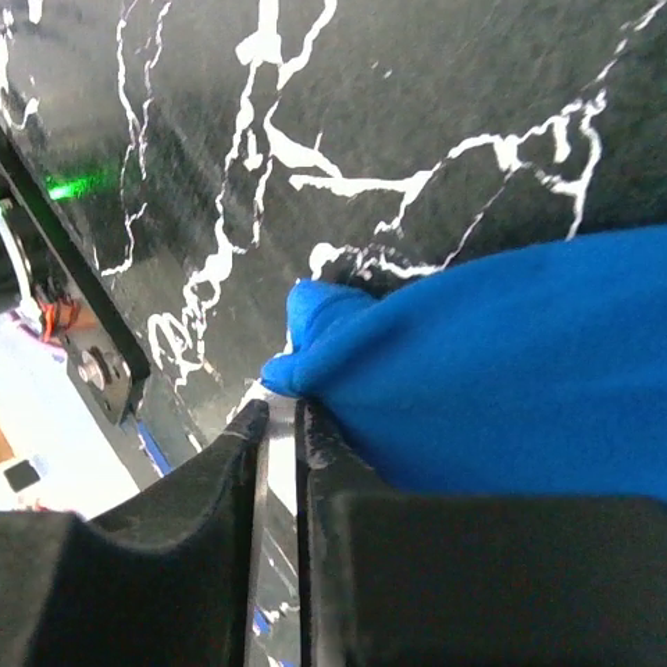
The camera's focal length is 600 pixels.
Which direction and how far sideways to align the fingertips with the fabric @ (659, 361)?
That's 54mm to the right.
